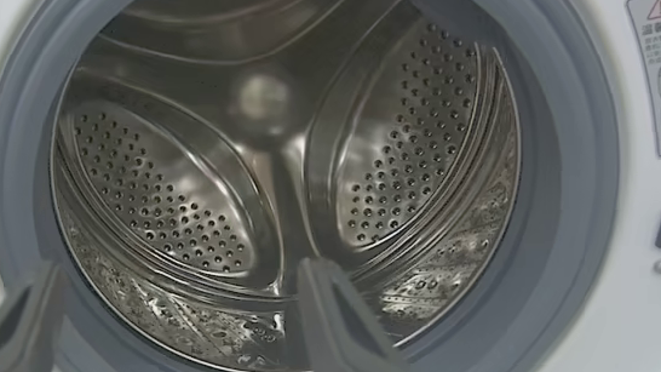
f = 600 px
[request] From the camera, how far is point (x=407, y=58)?
[reply] Its depth is about 74 cm.
[request] What distance is point (x=585, y=122) from the camera at?
[reply] 33 cm from the camera.
[request] Depth to point (x=24, y=184), please.
[reply] Around 31 cm.
[request] How far into the scene is point (x=412, y=124), counting from the camera?
[reply] Around 76 cm.
